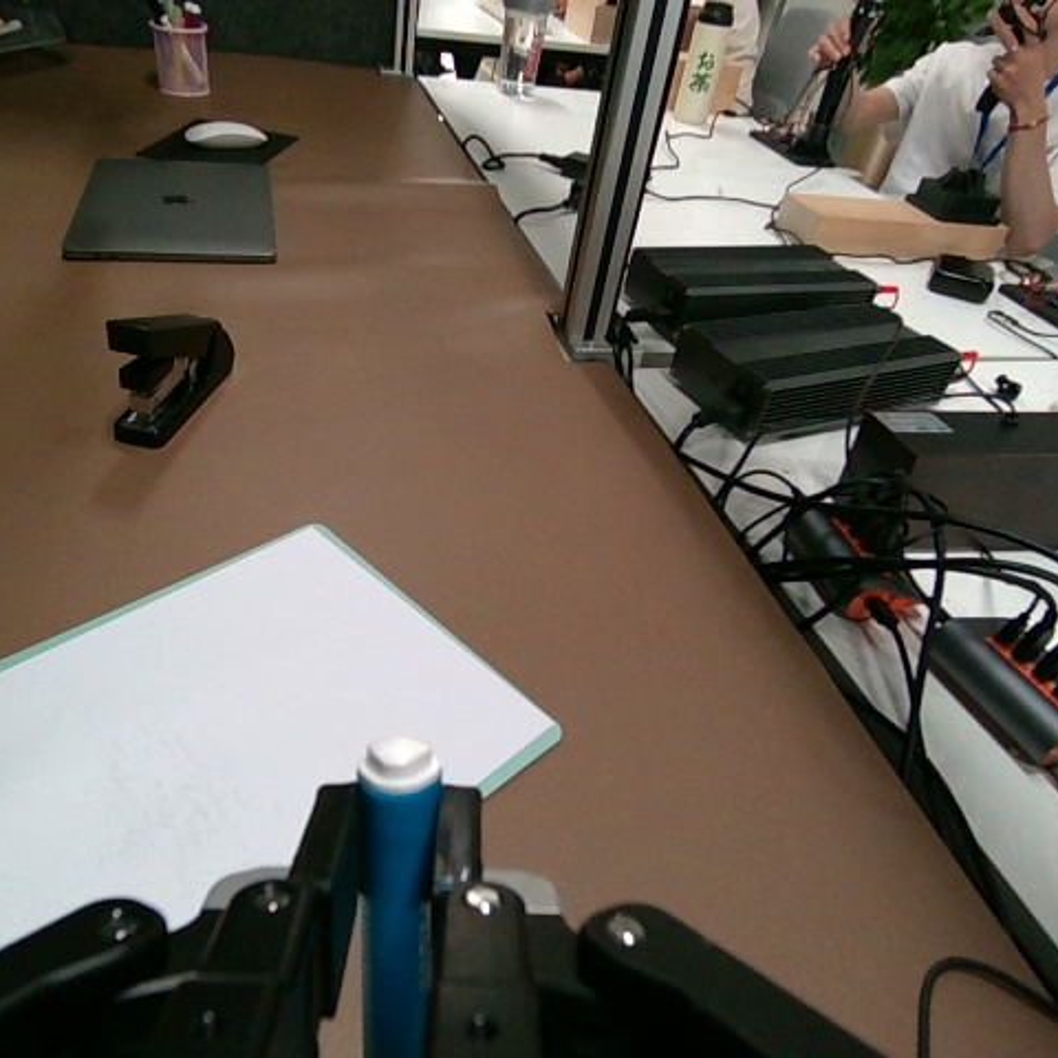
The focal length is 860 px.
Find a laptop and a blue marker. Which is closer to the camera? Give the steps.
Laptop: pixel (142, 210), depth ≈ 95.0 cm
Blue marker: pixel (397, 776), depth ≈ 15.1 cm
Depths: 15.1 < 95.0
Closer to the camera: blue marker
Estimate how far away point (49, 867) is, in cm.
36.1
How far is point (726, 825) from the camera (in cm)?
41.9
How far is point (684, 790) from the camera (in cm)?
43.3
